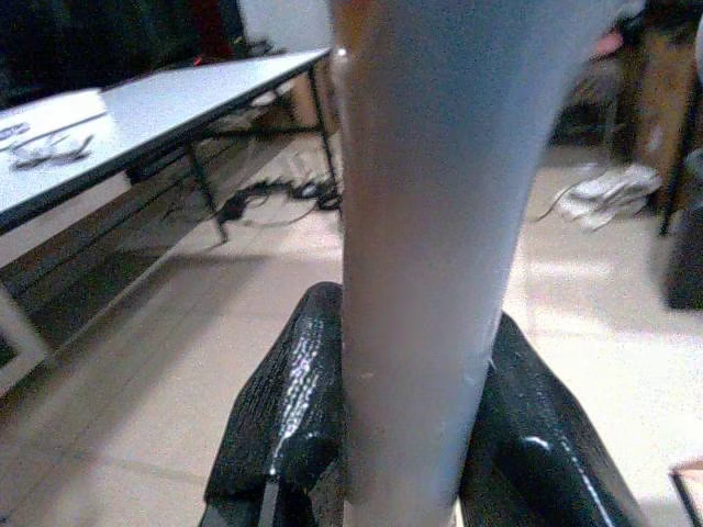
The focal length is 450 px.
camera distance: the surface at [78, 112] less than the surface at [600, 453]? (Y/N)
N
Do you think the surface at [475, 432] or the surface at [41, 123] is closer to the camera?
surface at [475, 432]
Between the surface at [81, 115] and the surface at [677, 504], what's the distance? (Unit: cm) No need to be exact.
121
Does the surface at [274, 387] sit beyond the 5 centimetres mark from the camera? (Y/N)
Y
Guess how far the surface at [677, 504] is from the lens. (Unit: cm) No need to be exact.
71
If you stretched a string from the surface at [78, 112] straight to the surface at [41, 123], how long would it be? (Unit: cm) No need to be exact.
7
What's the camera depth reading for the surface at [81, 115]? (Unit: cm) No need to be exact.
83
